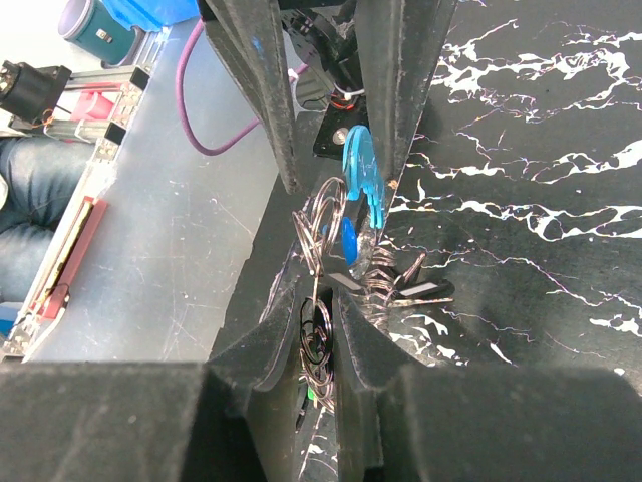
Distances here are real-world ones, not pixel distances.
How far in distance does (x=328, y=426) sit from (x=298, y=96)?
37.1cm

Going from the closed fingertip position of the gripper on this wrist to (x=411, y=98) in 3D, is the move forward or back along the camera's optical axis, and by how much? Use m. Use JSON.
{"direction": "back", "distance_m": 0.024}

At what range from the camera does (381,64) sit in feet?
0.411

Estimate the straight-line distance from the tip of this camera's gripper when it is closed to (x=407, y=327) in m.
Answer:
0.205

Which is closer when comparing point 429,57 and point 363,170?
point 429,57

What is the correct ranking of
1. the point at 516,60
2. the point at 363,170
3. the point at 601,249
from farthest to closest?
the point at 516,60
the point at 601,249
the point at 363,170

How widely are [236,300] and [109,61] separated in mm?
1985

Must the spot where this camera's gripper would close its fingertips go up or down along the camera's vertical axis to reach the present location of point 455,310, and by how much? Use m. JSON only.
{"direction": "down", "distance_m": 0.033}

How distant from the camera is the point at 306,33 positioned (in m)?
0.329

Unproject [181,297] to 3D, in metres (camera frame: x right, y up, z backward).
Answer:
(-0.174, -0.065, -0.486)

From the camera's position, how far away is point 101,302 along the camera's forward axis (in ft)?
1.864

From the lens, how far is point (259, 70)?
0.116m

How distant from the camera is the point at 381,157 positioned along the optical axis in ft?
0.458

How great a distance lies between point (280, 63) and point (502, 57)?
329 mm

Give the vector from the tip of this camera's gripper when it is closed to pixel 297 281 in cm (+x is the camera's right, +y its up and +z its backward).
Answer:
(-2.3, -1.8, -25.5)

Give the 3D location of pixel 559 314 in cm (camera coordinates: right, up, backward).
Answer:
(17.1, -5.0, -28.1)

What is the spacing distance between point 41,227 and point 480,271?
946mm

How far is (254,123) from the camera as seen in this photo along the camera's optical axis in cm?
51.1

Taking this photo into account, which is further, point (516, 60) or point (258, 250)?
point (258, 250)

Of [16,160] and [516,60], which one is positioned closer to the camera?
[516,60]

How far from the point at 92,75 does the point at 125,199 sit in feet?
1.130

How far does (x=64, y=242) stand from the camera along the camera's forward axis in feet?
1.946

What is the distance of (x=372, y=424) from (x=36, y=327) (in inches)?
30.03

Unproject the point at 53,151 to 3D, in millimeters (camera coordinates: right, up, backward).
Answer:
(-560, 196, -813)

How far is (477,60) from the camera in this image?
0.375m

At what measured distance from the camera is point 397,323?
0.339m

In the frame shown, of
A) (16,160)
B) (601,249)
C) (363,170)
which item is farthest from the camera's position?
(16,160)
